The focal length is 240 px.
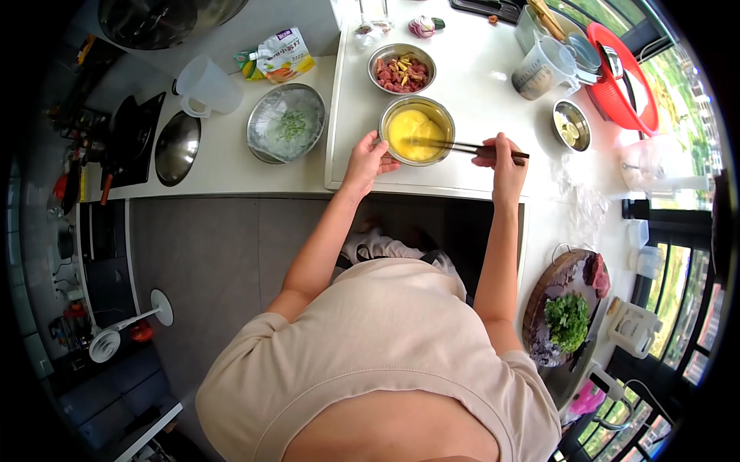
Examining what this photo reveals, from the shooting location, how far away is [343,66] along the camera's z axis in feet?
1.51

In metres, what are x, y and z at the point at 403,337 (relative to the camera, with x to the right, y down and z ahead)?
(0.031, 0.100, 0.204)

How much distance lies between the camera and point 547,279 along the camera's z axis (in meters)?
0.44

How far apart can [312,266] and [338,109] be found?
342 mm

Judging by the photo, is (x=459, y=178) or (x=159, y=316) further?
(x=159, y=316)

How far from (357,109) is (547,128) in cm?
48.4

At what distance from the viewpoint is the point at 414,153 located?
1.443 feet

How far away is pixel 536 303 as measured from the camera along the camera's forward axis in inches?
17.63

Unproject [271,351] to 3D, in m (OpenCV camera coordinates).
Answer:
(-0.089, 0.109, 0.178)

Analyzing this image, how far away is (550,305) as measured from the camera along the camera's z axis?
0.43 meters

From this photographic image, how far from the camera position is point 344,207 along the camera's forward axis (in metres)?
0.39

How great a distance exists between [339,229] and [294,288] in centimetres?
12.6

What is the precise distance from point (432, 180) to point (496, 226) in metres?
0.17

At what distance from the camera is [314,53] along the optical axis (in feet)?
1.85

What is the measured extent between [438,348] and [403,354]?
3.8 centimetres

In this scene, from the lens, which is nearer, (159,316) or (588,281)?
(588,281)

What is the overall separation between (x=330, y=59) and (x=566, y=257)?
846 mm

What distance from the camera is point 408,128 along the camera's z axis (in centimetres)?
45.0

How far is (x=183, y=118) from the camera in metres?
0.57

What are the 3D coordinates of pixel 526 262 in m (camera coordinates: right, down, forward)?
(0.366, 0.077, 0.466)
